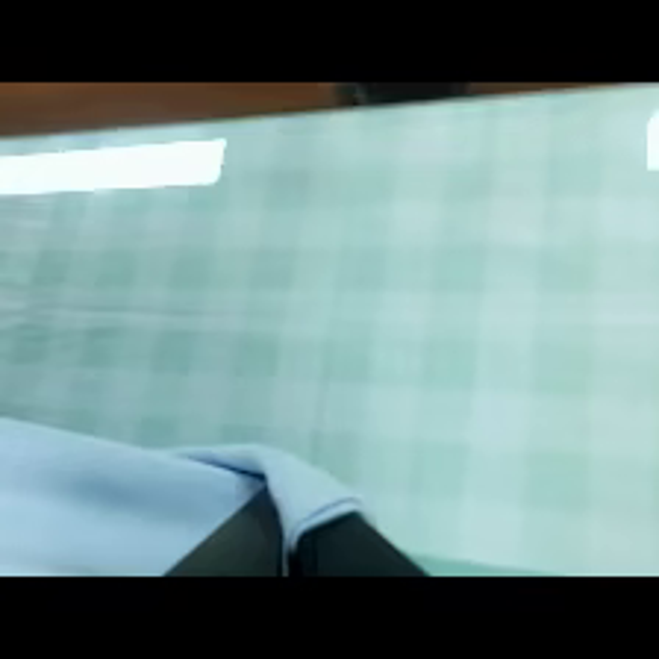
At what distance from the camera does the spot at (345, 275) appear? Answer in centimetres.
Depth: 54.6 centimetres.
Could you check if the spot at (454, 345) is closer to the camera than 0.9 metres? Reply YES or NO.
YES
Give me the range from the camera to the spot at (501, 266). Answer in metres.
0.505 metres from the camera.
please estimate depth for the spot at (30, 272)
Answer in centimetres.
66.5 centimetres, roughly.
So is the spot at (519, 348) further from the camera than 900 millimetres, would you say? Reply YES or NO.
NO
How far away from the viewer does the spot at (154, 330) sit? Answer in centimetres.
It's roughly 59.2 centimetres from the lens.
